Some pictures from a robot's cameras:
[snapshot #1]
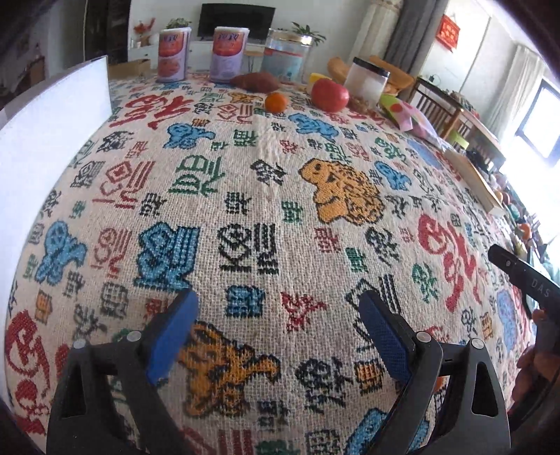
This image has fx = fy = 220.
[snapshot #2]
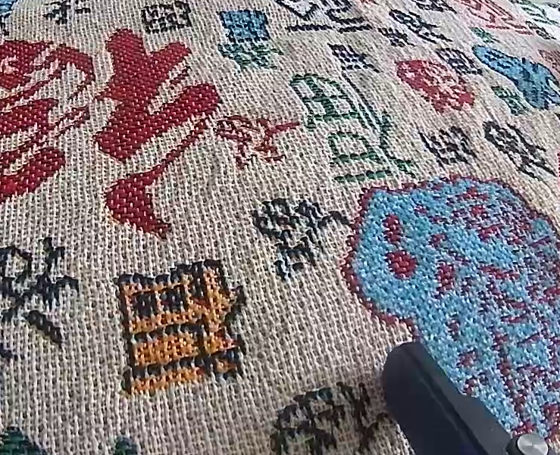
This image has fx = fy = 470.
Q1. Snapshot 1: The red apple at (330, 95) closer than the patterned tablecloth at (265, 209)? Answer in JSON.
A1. {"value": false}

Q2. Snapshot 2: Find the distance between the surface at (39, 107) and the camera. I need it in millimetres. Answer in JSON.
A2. {"value_mm": 158}

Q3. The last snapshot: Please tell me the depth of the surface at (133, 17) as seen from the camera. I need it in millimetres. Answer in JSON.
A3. {"value_mm": 201}

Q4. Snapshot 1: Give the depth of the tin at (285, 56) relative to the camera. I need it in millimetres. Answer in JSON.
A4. {"value_mm": 295}

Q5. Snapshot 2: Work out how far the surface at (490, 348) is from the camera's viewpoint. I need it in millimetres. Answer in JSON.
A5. {"value_mm": 127}

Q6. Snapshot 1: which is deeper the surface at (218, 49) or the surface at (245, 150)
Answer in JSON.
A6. {"value": "surface at (218, 49)"}

